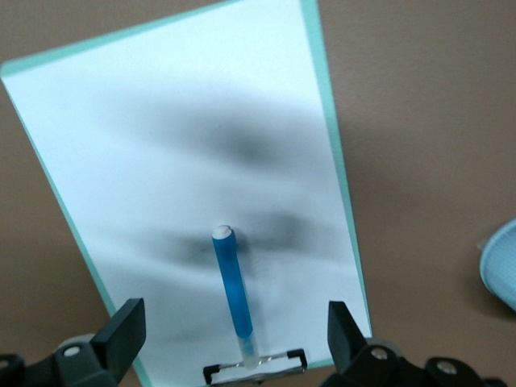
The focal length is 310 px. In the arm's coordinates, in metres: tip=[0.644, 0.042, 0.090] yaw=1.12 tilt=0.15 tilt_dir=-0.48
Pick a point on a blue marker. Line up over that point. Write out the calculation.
Blue marker: pixel (224, 242)
Spot straight below the gripper: (245, 238)
Error right in the image ≈ -0.016 m
Error up in the image ≈ 0.002 m
Image right, in the arm's axes = (cos(yaw), sin(yaw)) = (cos(1.12), sin(1.12)) = (0.436, 0.900)
Image up, in the arm's axes = (-sin(yaw), cos(yaw)) = (-0.900, 0.436)
Move = error right · image right + error up · image up = -0.016 · (0.436, 0.900) + 0.002 · (-0.900, 0.436) = (-0.009, -0.014) m
Goal = tip + move = (0.644, 0.042) + (-0.009, -0.014) = (0.635, 0.028) m
Distance to move = √((-0.009)² + (-0.014)²) = 0.017 m
Lined up to begin with (within 0.02 m)? 0.017 < 0.02, so yes
